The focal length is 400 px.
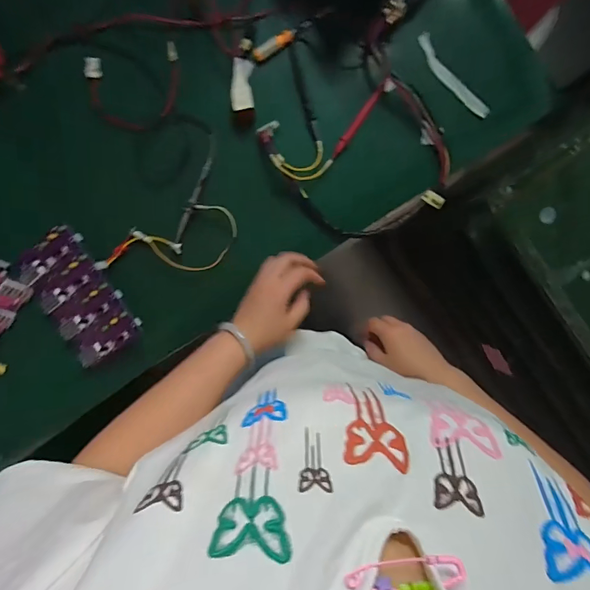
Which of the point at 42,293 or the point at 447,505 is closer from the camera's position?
the point at 447,505

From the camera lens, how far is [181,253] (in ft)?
1.890

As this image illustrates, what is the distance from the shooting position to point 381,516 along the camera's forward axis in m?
0.216

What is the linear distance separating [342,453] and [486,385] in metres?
1.029

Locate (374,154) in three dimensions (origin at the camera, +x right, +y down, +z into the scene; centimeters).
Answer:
(11.3, -19.9, 56.6)

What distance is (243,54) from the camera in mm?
542

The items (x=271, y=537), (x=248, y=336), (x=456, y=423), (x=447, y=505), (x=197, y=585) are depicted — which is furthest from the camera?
(x=248, y=336)

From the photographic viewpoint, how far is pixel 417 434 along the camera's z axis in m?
0.257

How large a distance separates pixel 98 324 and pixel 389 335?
0.411 metres

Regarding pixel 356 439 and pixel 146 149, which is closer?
pixel 356 439

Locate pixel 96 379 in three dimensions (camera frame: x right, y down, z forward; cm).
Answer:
(-32.7, 13.9, 65.8)

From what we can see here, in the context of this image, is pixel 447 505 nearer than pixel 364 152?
Yes

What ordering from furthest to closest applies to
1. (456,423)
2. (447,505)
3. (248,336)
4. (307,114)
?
(307,114) → (248,336) → (456,423) → (447,505)

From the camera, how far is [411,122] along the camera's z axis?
559 millimetres

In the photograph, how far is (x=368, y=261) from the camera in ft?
4.869

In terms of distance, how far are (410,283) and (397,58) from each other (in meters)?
0.867

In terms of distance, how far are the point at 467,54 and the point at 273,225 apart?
364 millimetres

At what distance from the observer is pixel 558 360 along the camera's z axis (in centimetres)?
63.9

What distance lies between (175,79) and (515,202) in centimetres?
48.9

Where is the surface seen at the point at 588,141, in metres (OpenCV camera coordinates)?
(0.376, -0.197, 0.513)

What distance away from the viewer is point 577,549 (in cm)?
20.9

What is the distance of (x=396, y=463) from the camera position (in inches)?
9.34

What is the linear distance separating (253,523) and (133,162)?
21.20 inches
